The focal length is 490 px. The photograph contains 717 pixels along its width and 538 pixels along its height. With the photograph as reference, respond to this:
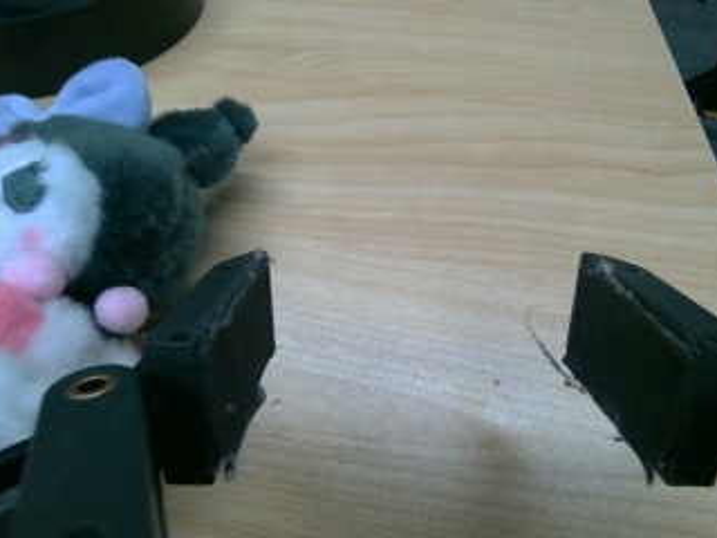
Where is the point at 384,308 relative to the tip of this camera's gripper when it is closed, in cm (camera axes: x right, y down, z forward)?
(-0.7, 0.5, 2.8)

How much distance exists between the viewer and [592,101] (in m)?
0.200

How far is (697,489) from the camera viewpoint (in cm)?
10.9

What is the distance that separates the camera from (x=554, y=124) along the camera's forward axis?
0.623 ft

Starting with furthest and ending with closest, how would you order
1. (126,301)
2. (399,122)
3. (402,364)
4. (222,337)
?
(399,122) → (402,364) → (126,301) → (222,337)

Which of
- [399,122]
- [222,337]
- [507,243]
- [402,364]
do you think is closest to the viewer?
[222,337]

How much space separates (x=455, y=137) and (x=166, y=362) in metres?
0.147

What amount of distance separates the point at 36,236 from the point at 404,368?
8.7cm

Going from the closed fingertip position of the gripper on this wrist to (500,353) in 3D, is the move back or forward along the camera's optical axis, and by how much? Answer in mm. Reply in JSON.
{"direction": "forward", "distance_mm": 19}

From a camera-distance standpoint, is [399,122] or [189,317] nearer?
[189,317]

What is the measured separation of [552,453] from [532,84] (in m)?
0.158

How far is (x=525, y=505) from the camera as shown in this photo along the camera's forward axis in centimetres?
10.8

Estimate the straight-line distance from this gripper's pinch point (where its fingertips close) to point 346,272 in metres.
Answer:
0.040

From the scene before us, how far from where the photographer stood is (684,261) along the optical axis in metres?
0.149

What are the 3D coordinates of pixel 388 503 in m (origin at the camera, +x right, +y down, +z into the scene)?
(0.007, 0.053, 0.109)

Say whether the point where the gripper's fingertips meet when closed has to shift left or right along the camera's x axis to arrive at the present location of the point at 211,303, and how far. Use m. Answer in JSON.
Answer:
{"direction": "left", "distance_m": 0.038}

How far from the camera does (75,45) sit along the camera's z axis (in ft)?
0.626

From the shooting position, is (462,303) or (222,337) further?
(462,303)

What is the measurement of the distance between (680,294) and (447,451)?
64mm

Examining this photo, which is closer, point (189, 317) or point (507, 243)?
point (189, 317)

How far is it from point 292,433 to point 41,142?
0.278 feet

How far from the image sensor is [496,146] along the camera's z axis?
0.182 metres

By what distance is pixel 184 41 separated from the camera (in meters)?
0.224

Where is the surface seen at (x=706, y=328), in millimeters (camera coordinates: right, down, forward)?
(50, 8, 67)

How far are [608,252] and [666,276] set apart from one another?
1.8 cm

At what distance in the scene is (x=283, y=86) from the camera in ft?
0.671

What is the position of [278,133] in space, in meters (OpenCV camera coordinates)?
(-0.030, -0.051, 0.186)
